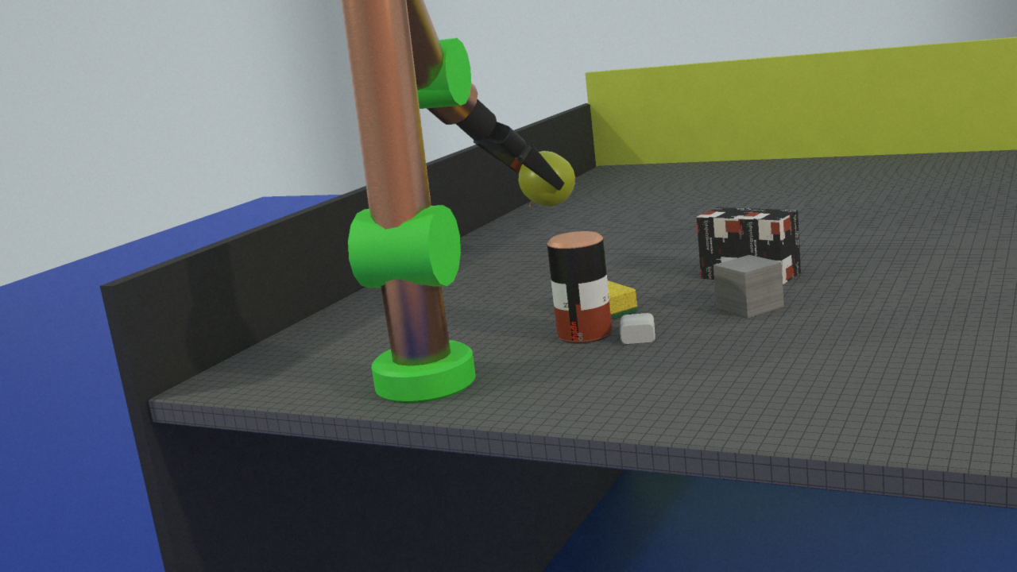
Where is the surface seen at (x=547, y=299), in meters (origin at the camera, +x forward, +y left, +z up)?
(1.457, -0.052, -0.019)

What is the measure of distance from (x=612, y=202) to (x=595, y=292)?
31.86 inches

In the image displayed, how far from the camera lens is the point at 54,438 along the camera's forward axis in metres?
3.35

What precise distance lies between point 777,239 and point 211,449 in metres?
0.77

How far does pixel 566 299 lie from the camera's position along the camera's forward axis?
1.25 m

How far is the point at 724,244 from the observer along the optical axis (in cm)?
142.9

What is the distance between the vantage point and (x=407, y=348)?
1146 mm

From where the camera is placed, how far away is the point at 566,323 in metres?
1.26

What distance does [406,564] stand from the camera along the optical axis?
1770mm

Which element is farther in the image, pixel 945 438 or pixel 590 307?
pixel 590 307

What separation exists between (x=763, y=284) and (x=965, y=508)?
1293 mm

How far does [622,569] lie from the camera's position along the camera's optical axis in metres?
2.21

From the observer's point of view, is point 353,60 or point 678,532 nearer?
point 353,60

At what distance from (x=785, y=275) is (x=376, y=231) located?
0.57 m

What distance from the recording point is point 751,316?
1.28 m

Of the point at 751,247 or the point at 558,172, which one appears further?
the point at 558,172

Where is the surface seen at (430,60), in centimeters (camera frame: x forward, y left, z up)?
(129.2, 9.4, 27.1)

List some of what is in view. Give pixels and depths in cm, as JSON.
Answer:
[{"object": "charger", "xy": [637, 329], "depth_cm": 123.3}, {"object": "block", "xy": [748, 286], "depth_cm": 127.1}]
